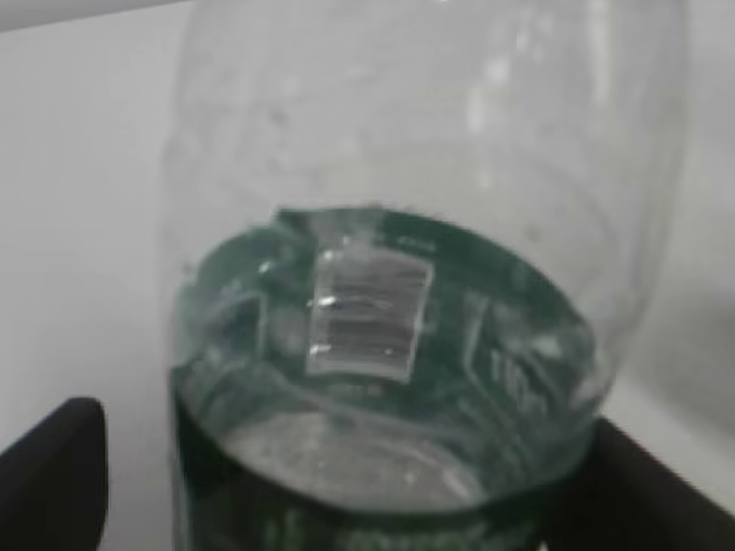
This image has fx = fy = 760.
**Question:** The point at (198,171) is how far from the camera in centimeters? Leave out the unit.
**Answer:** 27.9

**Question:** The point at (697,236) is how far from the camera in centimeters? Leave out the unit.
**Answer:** 28.7

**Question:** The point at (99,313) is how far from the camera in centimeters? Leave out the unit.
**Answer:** 21.2

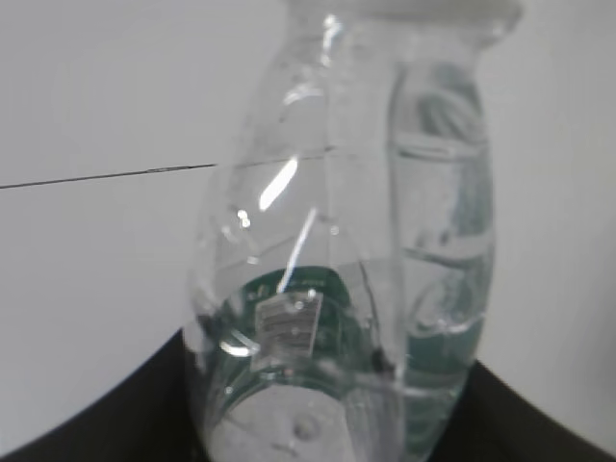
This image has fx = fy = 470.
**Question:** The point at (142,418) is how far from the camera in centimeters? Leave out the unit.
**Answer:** 7.5

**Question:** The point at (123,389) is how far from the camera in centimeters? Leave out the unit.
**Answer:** 8.4

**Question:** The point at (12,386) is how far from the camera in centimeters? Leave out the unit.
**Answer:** 35.9

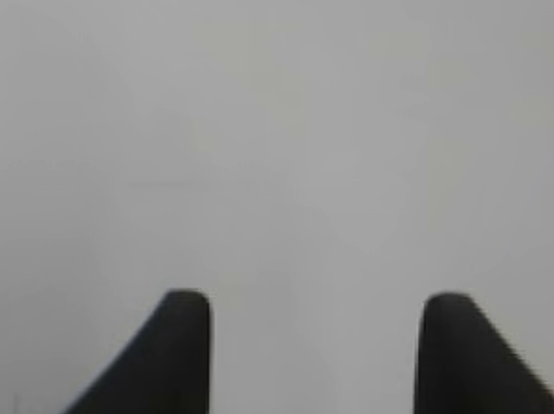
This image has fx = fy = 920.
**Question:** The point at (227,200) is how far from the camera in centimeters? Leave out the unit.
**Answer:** 40.0

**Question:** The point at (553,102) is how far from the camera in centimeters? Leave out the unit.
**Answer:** 44.4

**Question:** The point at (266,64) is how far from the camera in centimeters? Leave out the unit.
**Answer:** 44.3

